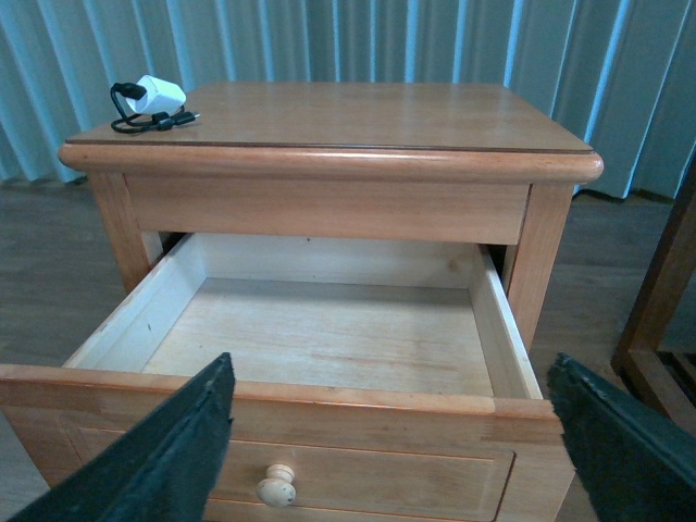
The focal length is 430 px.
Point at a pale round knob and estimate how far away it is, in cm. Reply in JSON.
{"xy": [275, 486], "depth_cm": 27.3}
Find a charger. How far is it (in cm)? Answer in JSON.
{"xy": [149, 99], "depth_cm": 41.1}
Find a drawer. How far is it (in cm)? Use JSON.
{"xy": [326, 401], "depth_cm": 25.3}
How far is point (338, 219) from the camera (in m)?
0.41
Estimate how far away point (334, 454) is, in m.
0.27
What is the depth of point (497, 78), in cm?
137.4
